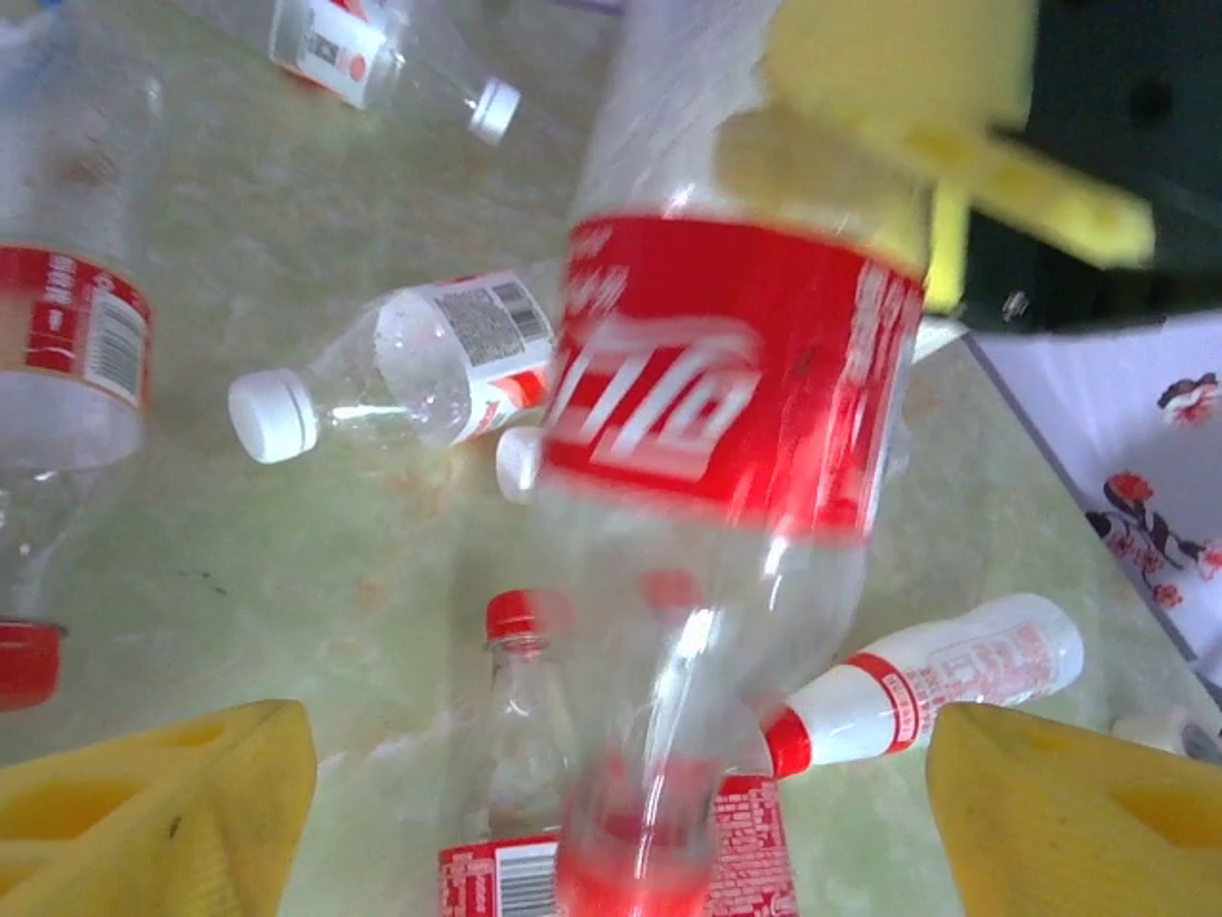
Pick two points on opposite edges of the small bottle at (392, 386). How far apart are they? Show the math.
Physical size ≈ 5.6 cm
Edge pixels: (377, 301), (402, 438)
Size in the image = √((402 − 377)² + (438 − 301)²) = 139 px
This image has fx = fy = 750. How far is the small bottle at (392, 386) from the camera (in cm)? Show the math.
Distance from the camera = focal length × physical size ÷ size in the image = 750 × 5.6 ÷ 139 = 30.2 cm
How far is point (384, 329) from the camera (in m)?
0.283
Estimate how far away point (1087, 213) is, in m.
0.106
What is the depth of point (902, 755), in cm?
38.1
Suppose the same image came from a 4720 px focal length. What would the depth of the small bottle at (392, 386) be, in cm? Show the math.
Distance from the camera = focal length × physical size ÷ size in the image = 4720 × 5.6 ÷ 139 = 190.2 cm
